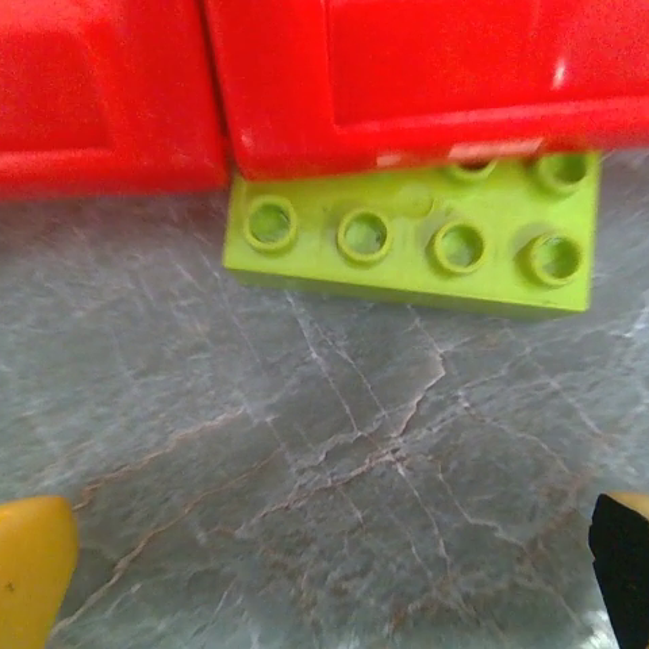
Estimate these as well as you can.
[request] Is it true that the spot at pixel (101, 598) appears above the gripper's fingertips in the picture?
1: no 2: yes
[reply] 1
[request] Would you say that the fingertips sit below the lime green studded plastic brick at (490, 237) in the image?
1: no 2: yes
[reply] 2
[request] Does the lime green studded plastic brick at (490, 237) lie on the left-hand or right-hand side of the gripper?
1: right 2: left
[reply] 1
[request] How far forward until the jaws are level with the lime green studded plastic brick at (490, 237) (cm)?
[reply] 1.8 cm
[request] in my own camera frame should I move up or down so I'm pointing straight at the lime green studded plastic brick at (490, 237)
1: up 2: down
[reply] 1
